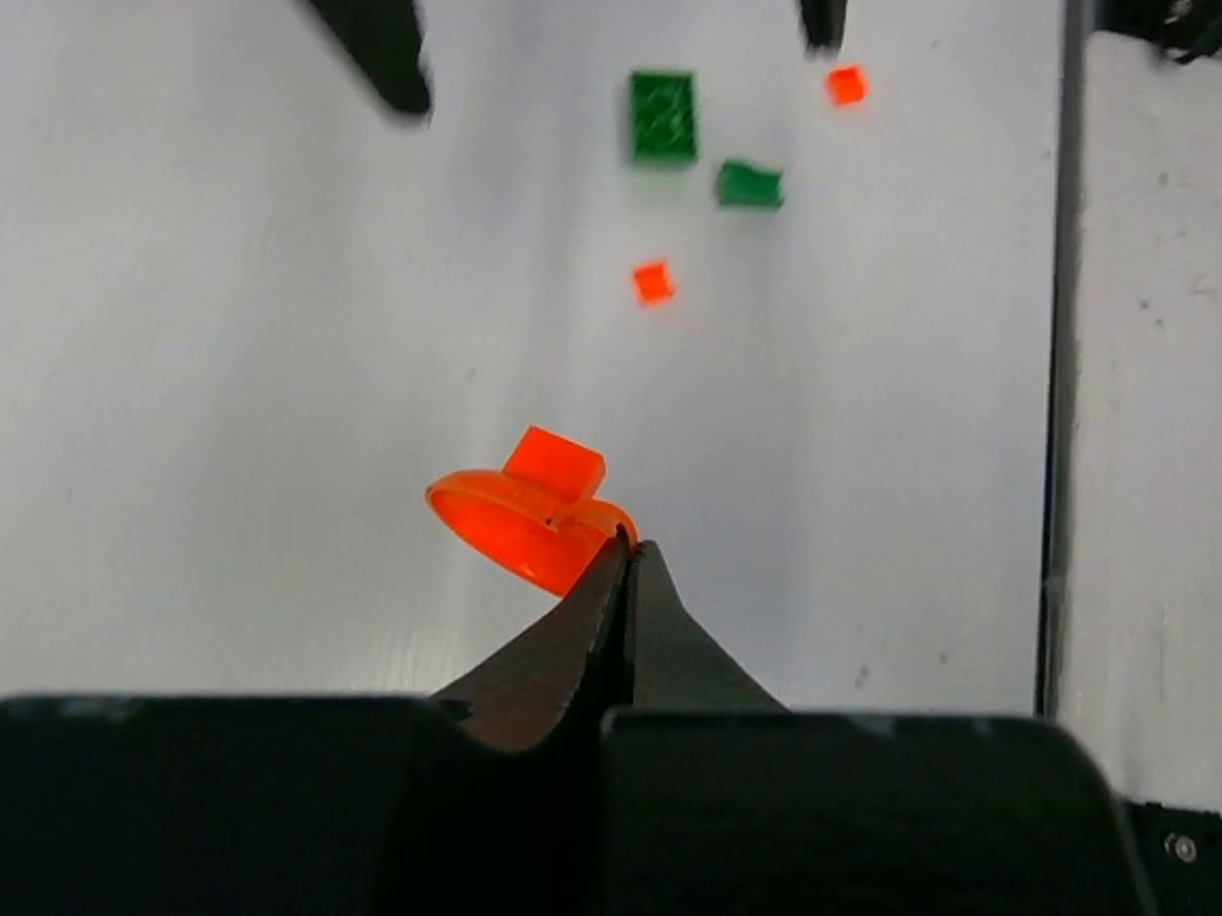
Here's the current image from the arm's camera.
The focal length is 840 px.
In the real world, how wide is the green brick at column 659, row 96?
3.0 centimeters.
